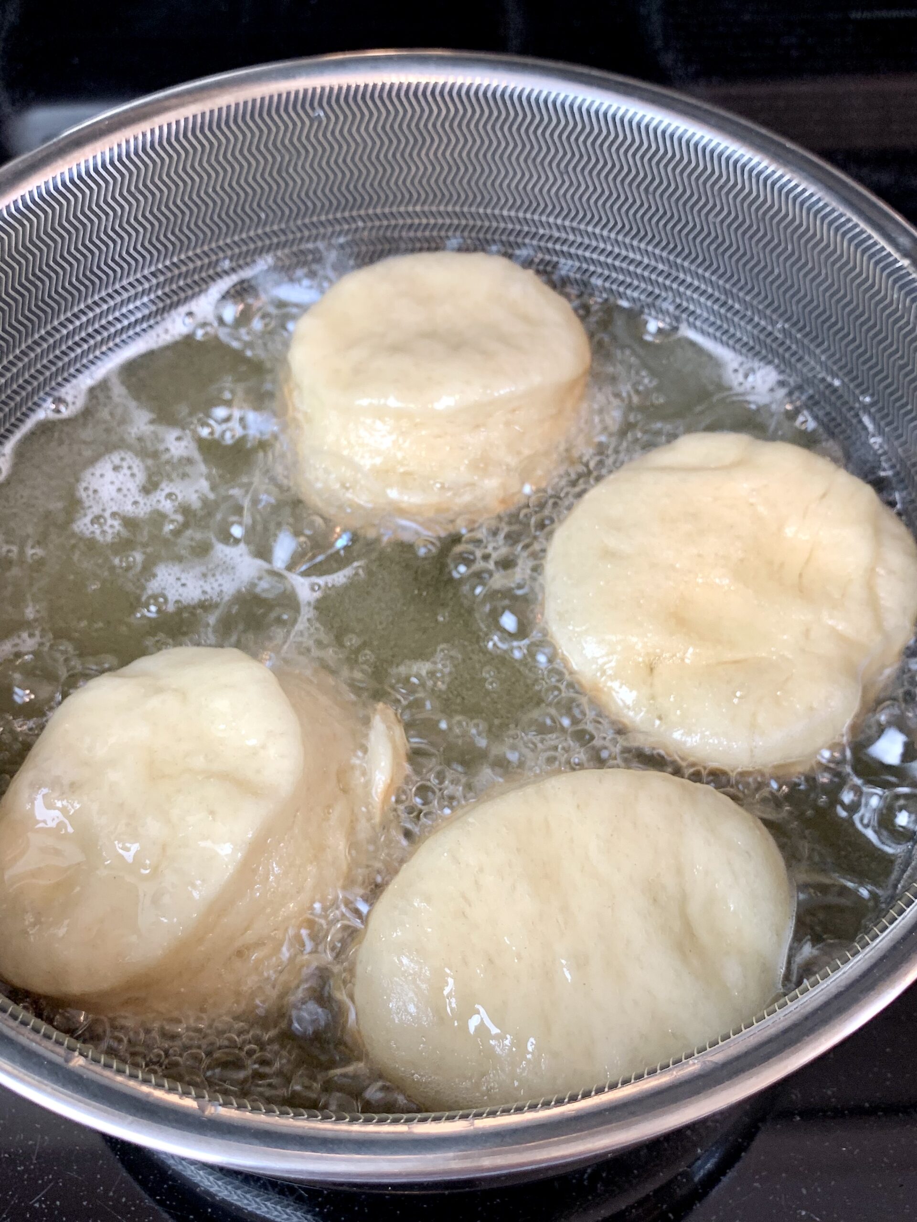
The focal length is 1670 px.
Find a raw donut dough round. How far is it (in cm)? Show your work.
Pixel: (571, 939)
Edges: (358, 1019), (780, 858)
Apparent size = sqrt((780 - 358)^2 + (1019 - 858)^2) = 452 px
Real size ≈ 8.2 cm
Depth = focal length * real size / apparent size = 1670 * 8.2 / 452 = 30.3 cm
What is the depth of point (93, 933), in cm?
29.8
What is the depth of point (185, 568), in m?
0.368
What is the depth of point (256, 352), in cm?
40.1
